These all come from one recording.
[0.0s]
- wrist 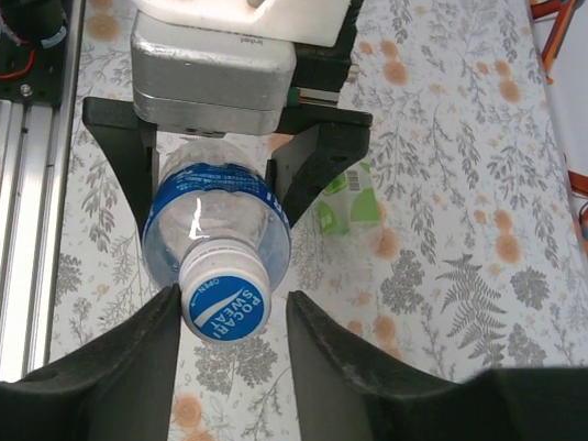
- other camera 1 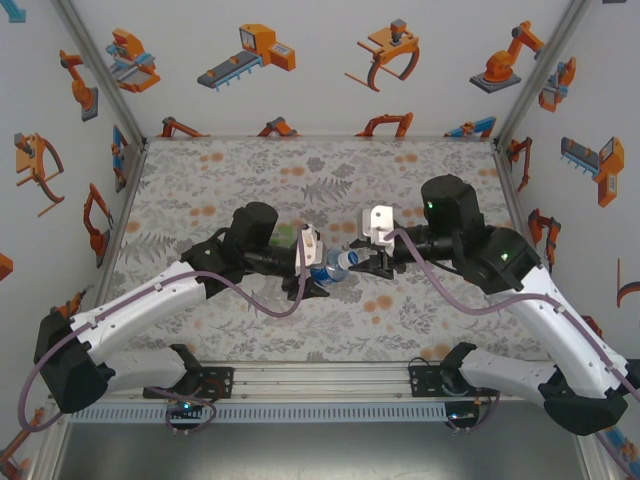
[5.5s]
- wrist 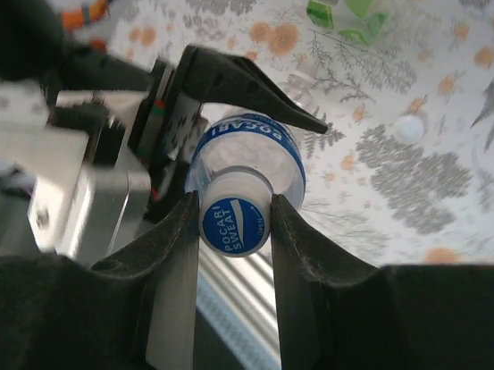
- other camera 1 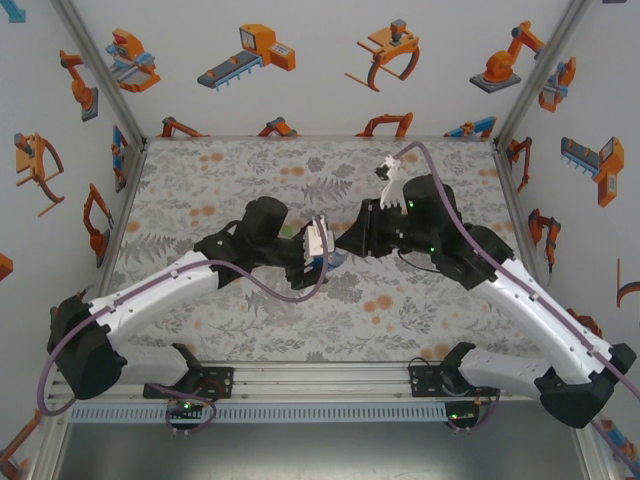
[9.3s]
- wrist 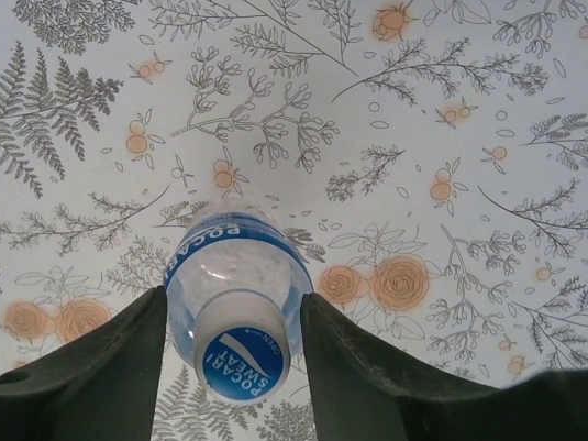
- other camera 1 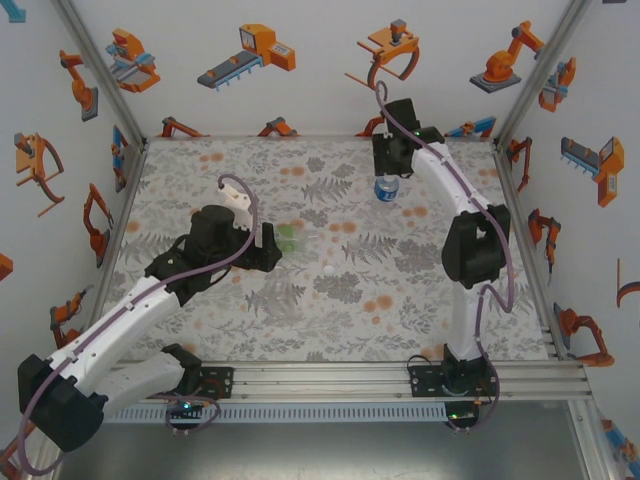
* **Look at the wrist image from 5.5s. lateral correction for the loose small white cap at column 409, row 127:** Right.
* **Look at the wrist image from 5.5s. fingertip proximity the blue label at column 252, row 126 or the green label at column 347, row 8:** The blue label.
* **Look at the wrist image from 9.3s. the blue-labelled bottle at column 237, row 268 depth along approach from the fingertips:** 1.2 centimetres.
